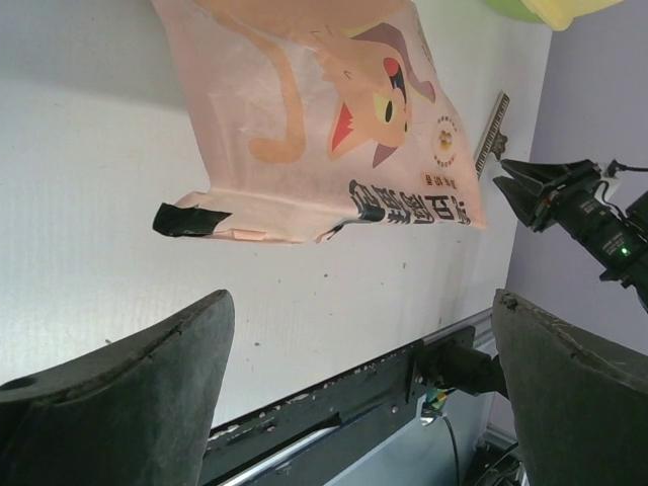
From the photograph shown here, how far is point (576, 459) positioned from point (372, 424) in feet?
1.531

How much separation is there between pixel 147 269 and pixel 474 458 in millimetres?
831

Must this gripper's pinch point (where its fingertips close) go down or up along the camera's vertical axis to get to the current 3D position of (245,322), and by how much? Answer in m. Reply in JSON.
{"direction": "down", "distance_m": 0.043}

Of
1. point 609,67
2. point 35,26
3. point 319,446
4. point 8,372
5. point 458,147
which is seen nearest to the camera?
point 35,26

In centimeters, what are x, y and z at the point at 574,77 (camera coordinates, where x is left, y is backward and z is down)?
(-46.2, -75.8, -30.6)

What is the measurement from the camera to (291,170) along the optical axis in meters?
0.194

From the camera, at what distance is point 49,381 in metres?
0.079

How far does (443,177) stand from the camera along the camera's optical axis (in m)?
0.319

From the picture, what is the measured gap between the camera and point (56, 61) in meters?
0.221

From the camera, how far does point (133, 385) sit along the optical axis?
88mm

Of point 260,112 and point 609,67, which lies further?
point 609,67

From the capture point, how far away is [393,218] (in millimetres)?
244

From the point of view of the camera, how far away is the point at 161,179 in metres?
0.272

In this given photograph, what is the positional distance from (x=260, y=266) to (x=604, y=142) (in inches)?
27.76

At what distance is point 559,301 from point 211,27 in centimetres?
82.3

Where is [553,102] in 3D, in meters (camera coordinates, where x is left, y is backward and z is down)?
(-0.436, -0.786, -0.267)

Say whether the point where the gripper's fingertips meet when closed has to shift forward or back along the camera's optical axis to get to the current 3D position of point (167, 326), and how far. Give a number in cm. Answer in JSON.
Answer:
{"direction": "back", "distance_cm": 3.8}

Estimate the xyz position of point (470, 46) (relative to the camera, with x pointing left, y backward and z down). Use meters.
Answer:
(-0.180, -0.520, -0.243)

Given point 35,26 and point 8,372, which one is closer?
point 35,26

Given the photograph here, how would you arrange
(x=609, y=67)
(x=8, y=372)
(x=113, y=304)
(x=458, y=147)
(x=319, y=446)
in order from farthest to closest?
(x=609, y=67)
(x=319, y=446)
(x=458, y=147)
(x=113, y=304)
(x=8, y=372)

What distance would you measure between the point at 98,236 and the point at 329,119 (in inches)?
5.62

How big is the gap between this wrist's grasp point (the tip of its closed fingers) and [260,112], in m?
0.095

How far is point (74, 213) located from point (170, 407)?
17.5cm

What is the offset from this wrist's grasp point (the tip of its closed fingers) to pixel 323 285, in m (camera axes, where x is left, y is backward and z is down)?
(0.013, -0.256, 0.020)

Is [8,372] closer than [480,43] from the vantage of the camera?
Yes

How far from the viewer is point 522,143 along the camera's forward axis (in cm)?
72.4

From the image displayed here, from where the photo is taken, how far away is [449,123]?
324mm
